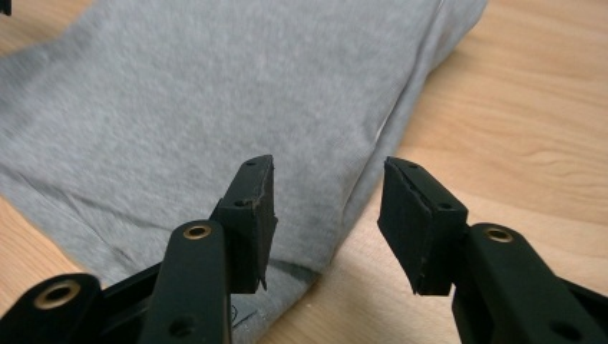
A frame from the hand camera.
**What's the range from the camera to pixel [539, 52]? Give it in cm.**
20.1 centimeters

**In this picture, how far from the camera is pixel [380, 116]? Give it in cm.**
14.8 centimeters

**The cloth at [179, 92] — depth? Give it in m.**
0.164 meters

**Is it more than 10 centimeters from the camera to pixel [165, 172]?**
yes

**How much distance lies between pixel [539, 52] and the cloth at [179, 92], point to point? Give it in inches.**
8.8 inches

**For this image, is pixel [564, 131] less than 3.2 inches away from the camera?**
no

